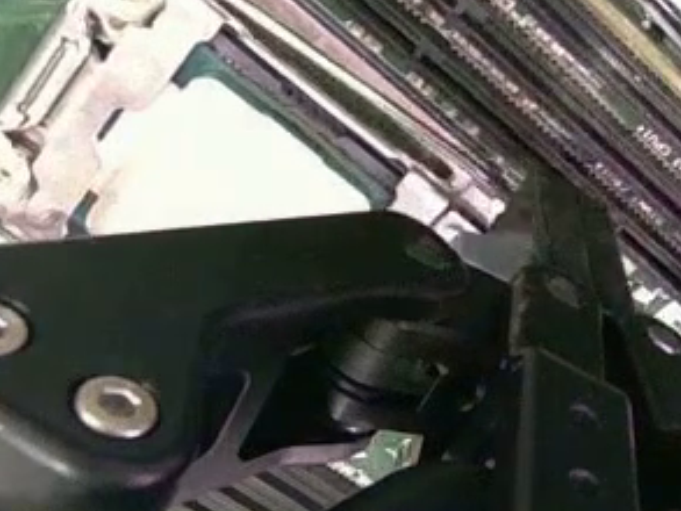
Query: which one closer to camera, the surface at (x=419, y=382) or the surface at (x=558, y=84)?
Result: I'd say the surface at (x=419, y=382).
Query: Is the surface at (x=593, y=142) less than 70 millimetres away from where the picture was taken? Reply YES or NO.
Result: NO
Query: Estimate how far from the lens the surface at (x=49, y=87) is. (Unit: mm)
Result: About 171 millimetres from the camera.
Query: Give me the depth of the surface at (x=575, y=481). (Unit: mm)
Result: I'd say 81 millimetres.
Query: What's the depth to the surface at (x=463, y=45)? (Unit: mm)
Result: The camera is 156 millimetres from the surface at (x=463, y=45).
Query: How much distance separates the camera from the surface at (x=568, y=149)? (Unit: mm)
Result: I'd estimate 164 millimetres.
